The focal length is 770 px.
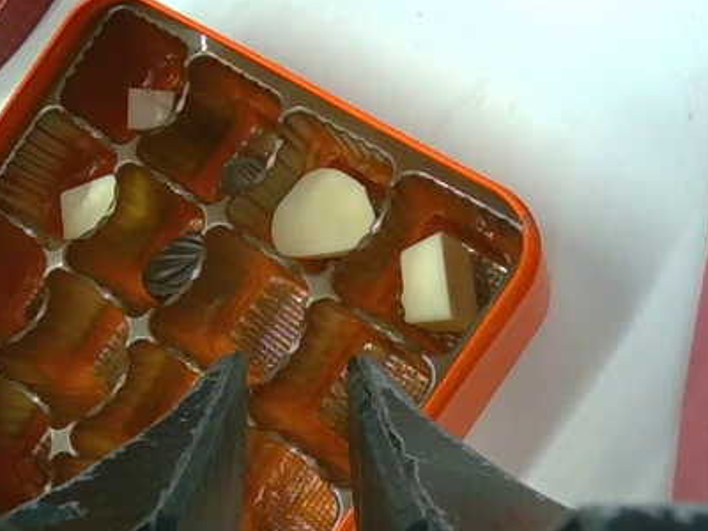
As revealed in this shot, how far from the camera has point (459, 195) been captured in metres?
0.21

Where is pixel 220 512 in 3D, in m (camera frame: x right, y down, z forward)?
(-0.018, 0.032, 0.098)

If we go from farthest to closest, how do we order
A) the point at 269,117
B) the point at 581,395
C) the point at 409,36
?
the point at 409,36 > the point at 269,117 > the point at 581,395

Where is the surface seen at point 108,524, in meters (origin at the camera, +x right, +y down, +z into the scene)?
(-0.022, 0.024, 0.067)

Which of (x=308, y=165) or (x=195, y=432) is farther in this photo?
(x=308, y=165)

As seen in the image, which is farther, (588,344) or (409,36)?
(409,36)

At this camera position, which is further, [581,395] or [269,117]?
[269,117]

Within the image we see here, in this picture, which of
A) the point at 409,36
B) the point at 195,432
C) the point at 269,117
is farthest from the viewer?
the point at 409,36

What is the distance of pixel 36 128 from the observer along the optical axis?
26.5 cm

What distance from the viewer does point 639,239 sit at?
24.7 centimetres

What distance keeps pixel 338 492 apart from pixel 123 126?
149 mm

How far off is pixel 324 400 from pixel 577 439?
0.263 ft

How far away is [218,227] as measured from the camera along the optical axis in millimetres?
245

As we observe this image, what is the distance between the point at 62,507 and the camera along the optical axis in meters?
0.07

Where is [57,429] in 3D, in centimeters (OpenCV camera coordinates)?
(-9.7, 5.3, 24.2)

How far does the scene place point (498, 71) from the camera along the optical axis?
0.27 meters

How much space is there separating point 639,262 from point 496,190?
7.3 cm

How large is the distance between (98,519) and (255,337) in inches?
7.75

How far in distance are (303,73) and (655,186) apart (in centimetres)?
13.4

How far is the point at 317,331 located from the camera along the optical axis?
0.26 metres

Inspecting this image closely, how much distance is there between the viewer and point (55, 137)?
10.56 inches

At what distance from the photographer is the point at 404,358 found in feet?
0.82

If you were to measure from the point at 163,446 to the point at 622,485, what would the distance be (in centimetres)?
17.6
